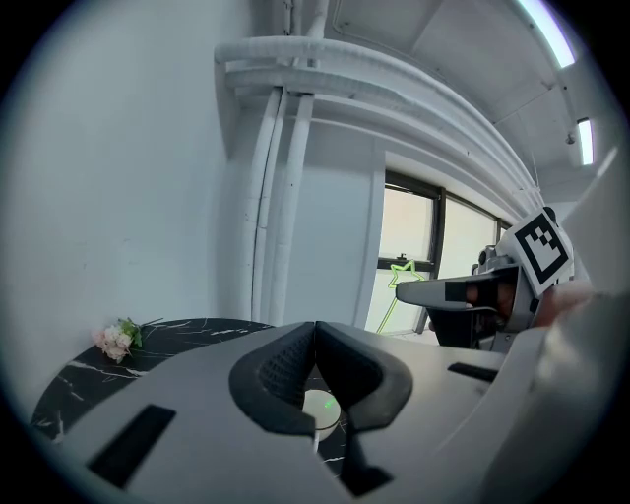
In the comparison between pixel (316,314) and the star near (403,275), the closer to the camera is pixel (316,314).
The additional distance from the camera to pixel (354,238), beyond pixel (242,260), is 29.2 cm.
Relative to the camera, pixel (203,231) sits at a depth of 79.1 cm.
